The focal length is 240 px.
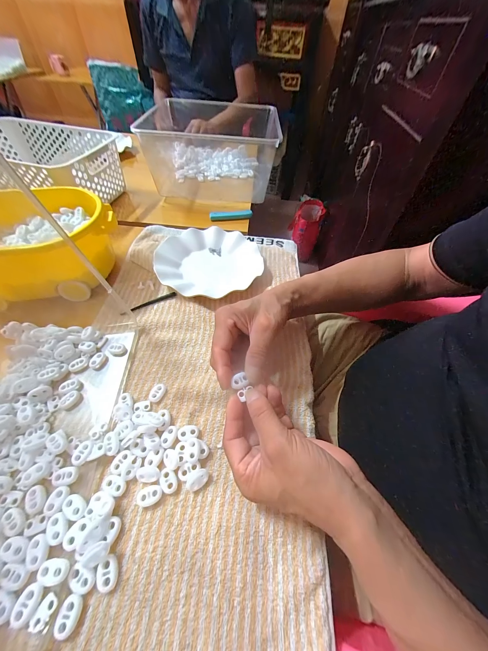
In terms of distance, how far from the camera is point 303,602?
7.45 inches

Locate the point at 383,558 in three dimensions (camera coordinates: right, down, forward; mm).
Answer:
(92, 153, 155)

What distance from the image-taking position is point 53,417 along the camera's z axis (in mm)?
261

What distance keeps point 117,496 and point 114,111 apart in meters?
1.51

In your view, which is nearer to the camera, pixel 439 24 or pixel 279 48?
pixel 439 24

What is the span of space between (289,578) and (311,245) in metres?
1.22

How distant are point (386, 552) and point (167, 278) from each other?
0.39 meters

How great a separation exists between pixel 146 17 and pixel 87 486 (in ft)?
4.67

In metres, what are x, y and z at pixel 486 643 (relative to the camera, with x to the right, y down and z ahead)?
(0.153, 0.200, 0.148)

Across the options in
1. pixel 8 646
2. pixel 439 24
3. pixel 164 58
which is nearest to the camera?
pixel 8 646

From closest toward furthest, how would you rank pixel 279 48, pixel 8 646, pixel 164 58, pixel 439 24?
pixel 8 646 → pixel 439 24 → pixel 164 58 → pixel 279 48

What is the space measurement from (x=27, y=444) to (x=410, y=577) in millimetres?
336

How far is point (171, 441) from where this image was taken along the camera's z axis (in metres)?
0.25

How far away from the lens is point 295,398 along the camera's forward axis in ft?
0.95

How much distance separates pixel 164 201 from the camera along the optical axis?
0.56m

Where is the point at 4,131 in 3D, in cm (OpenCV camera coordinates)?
(-55.6, -45.1, 54.6)

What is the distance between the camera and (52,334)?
0.986 ft

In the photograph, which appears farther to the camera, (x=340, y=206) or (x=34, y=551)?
(x=340, y=206)

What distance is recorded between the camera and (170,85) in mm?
1062

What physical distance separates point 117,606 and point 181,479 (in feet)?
0.30

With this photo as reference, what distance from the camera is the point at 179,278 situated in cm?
39.7

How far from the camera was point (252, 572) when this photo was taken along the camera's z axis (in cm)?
19.9

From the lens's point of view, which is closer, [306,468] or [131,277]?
[306,468]
